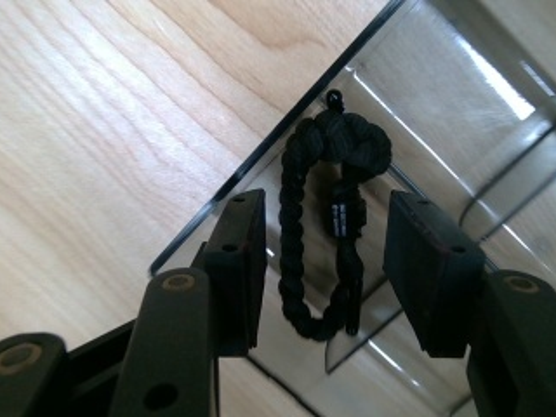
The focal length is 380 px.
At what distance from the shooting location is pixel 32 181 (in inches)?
5.66

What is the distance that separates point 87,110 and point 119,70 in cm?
1.8

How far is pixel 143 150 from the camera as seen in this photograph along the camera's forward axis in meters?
0.14

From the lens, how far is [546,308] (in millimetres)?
61

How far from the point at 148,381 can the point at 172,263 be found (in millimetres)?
96

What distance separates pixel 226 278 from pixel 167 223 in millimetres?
73

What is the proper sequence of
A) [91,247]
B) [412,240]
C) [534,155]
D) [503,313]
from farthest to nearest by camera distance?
[91,247], [534,155], [412,240], [503,313]

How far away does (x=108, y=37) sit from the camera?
5.05 inches

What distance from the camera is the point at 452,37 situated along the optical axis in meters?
0.12

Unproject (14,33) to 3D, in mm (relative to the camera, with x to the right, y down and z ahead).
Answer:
(-90, -60, 132)

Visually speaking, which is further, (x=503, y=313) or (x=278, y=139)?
(x=278, y=139)

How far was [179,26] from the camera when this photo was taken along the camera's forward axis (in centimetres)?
12.5

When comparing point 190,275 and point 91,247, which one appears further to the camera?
point 91,247

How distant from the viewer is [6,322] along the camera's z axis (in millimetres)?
160

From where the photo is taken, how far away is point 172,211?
140 mm

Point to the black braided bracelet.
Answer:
(320, 216)

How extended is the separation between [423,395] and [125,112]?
0.504 feet

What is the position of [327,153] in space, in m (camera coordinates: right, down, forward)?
(0.013, -0.014, 0.096)
